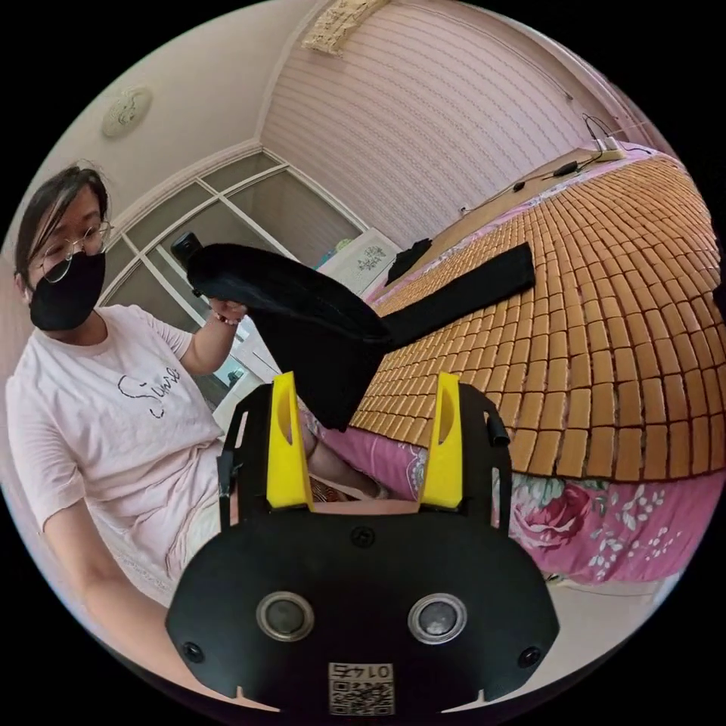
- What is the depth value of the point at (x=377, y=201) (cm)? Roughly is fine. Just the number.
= 170
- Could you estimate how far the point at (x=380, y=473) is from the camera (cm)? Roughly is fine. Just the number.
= 32
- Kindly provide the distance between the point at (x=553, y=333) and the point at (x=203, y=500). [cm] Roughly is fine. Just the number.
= 56
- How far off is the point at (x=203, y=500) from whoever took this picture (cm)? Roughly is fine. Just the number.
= 26
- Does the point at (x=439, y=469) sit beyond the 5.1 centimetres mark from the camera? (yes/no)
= yes
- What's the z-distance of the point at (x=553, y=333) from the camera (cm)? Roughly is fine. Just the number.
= 18
